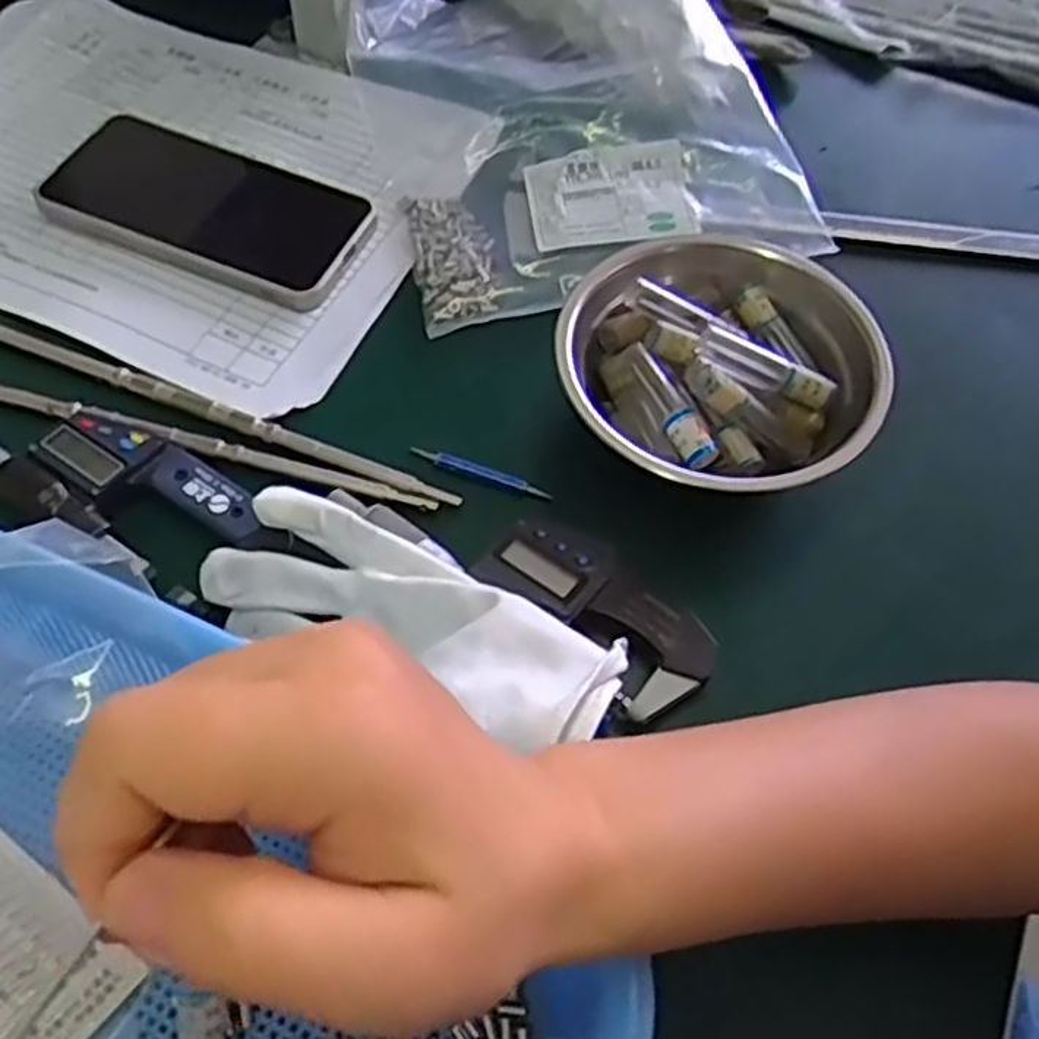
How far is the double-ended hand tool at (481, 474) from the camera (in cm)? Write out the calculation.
Opposite edges: (410, 449), (551, 497)
Actual size across the line of sight ≈ 6.2 cm
Apparent size = √((551 - 410)² + (497 - 449)²) = 149 px
Focal length ≈ 910 px
Depth = focal length · actual size / apparent size = 910 · 6.2 / 149 = 37.9 cm
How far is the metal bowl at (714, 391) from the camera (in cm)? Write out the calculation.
Opposite edges: (556, 364), (895, 366)
Actual size across the line of sight ≈ 13.5 cm
Apparent size = √((895 - 556)² + (366 - 364)²) = 339 px
Depth = focal length · actual size / apparent size = 910 · 13.5 / 339 = 36.2 cm
